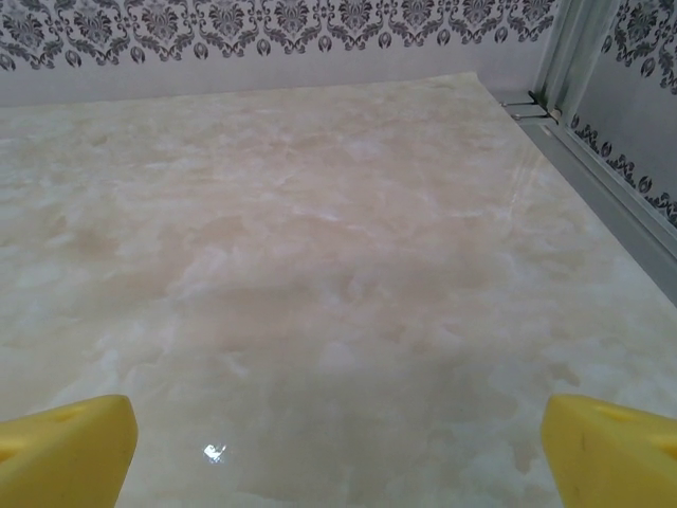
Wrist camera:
what depth is the surface at (637, 251) at
Answer:
About 25.8 centimeters
Compute the depth of the surface at (113, 153) in camera coordinates.
Answer:
About 32.7 centimeters
How far away does the surface at (22, 118) sit from the point where this was shot?
Answer:
About 36.5 centimeters
camera distance: the surface at (4, 338) less than the surface at (140, 213)?
Answer:
Yes
For the surface at (439, 50) and the surface at (506, 432), whose distance to the camera is larger?
Answer:
The surface at (439, 50)
Find the real distance, not the image one, between the surface at (140, 213) and the surface at (506, 432).
Answer:
About 25.2 centimeters
